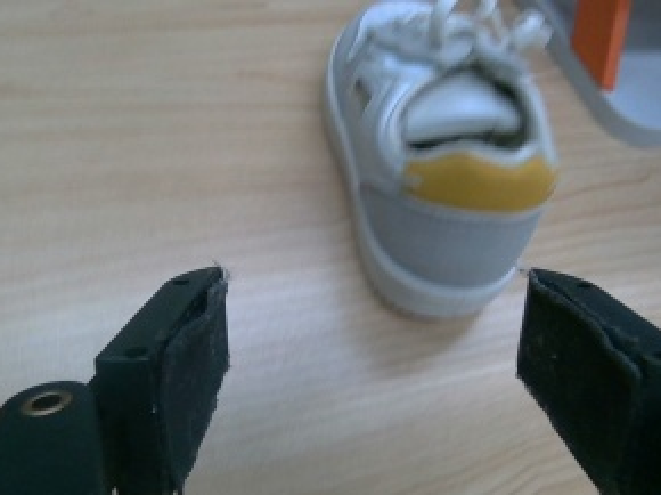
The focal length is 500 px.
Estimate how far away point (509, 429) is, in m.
0.174
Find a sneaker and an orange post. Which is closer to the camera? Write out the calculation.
Sneaker: at (436, 126), depth ≈ 16.2 cm
Orange post: at (598, 44), depth ≈ 25.7 cm
Depths: 16.2 < 25.7
Answer: sneaker
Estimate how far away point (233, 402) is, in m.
0.167
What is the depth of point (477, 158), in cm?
14.5
